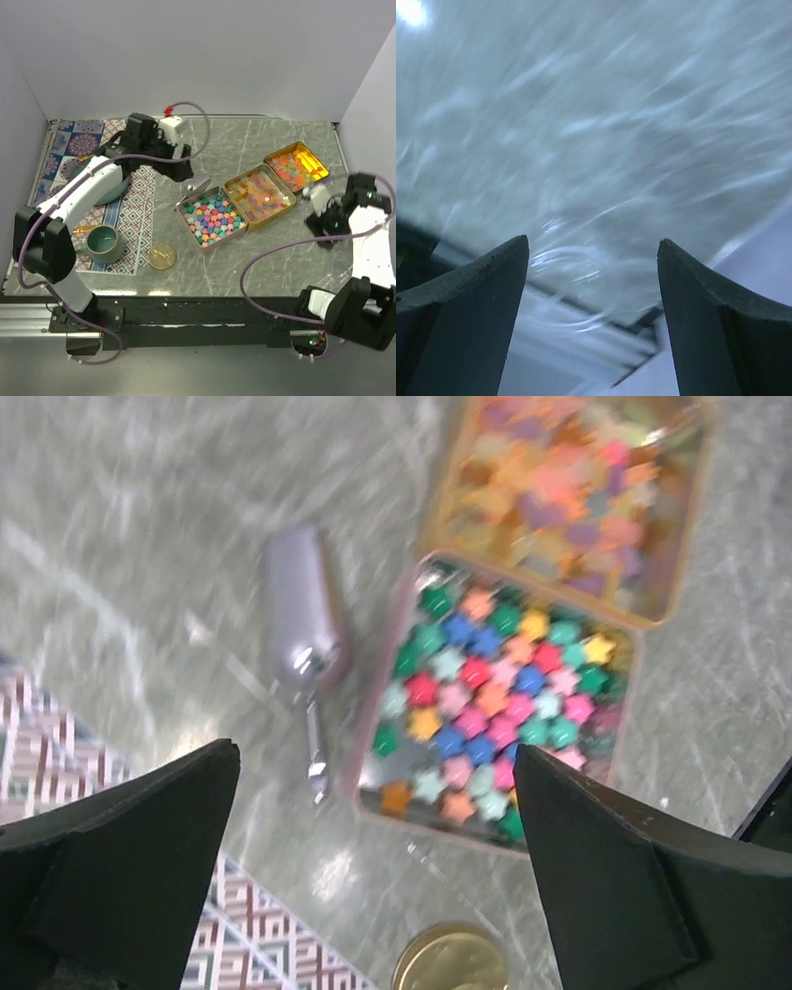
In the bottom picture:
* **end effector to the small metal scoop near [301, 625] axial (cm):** 14.7
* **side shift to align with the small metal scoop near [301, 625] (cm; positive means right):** -5.5
